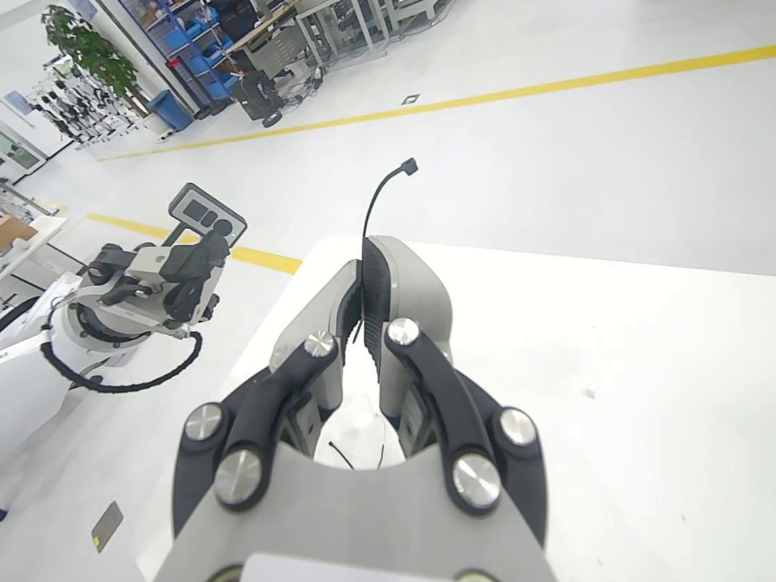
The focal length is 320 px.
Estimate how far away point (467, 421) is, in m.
0.066
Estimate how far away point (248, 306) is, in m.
1.734
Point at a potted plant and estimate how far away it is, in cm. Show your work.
Pixel: (70, 32)
Edge pixels: (88, 71), (111, 43)
Apparent span = sqrt((111 - 88)^2 + (71 - 43)^2) = 36 px
Actual span ≈ 51.3 cm
Distance from the camera = focal length * actual span / apparent span = 320 * 51.3 / 36 = 456.0 cm
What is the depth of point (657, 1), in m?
1.843
